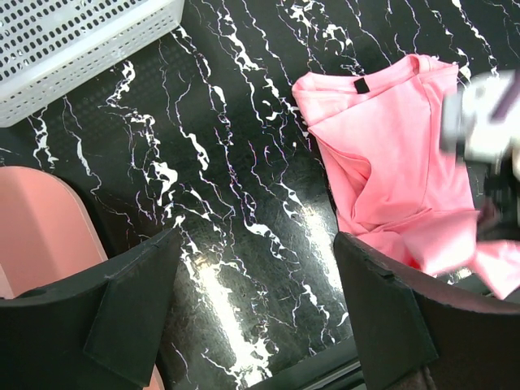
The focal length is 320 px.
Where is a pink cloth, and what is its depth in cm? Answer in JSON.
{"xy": [401, 194], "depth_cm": 41.3}
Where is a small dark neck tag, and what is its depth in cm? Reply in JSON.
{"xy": [360, 84], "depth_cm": 43.4}
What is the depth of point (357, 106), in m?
0.427
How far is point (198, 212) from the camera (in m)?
0.411
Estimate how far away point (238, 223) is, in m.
0.412
